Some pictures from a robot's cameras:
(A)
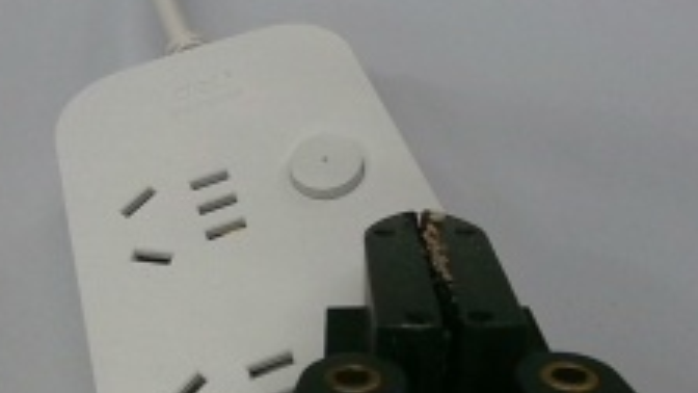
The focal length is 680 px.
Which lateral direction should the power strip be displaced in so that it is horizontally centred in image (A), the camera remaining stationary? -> right
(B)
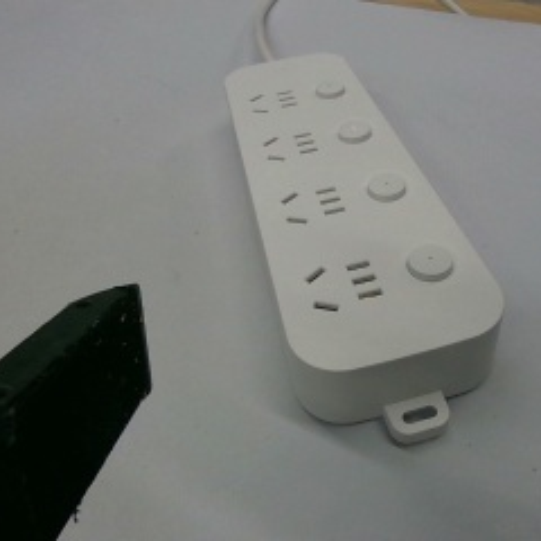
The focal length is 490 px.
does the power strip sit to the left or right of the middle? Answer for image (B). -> right
